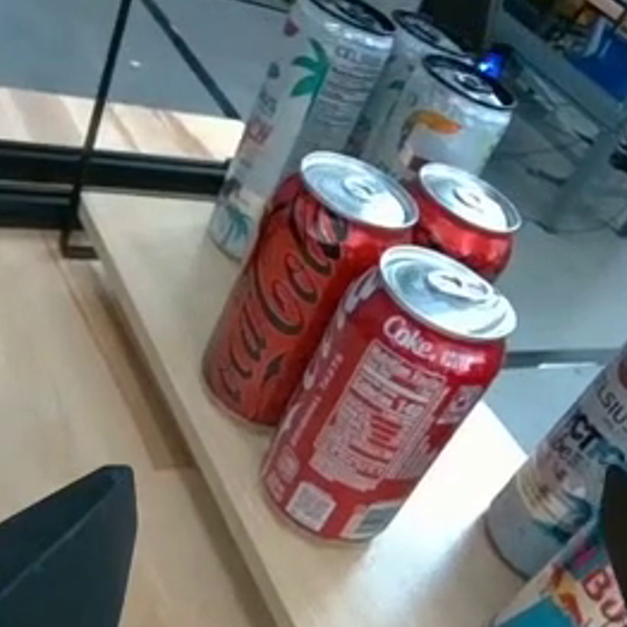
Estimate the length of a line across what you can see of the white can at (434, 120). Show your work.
Real size ≈ 6.0 cm
Edges: (399, 100), (492, 154)
Apparent size = sqrt((492 - 399)^2 + (154 - 100)^2) = 108 px
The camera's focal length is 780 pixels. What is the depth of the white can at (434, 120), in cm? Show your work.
Depth = focal length * real size / apparent size = 780 * 6.0 / 108 = 43.3 cm
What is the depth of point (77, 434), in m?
0.393
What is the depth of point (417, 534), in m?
0.372
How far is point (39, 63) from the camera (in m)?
2.488
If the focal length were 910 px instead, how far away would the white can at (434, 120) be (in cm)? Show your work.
Depth = focal length * real size / apparent size = 910 * 6.0 / 108 = 50.6 cm
